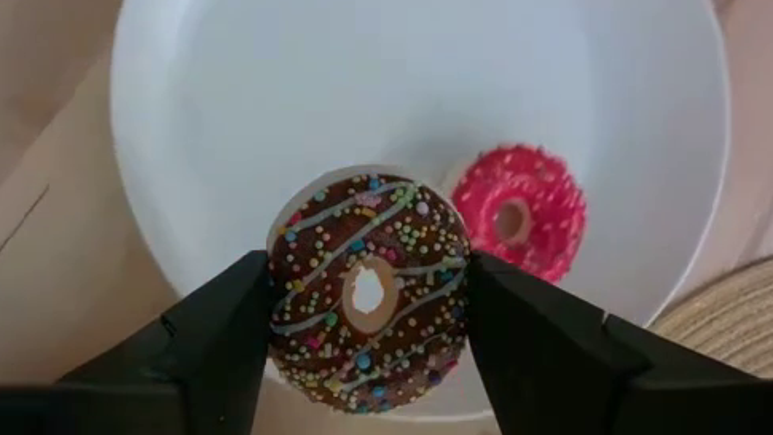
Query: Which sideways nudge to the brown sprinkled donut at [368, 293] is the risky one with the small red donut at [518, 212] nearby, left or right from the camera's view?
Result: right
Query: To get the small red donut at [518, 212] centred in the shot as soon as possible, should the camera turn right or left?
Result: right
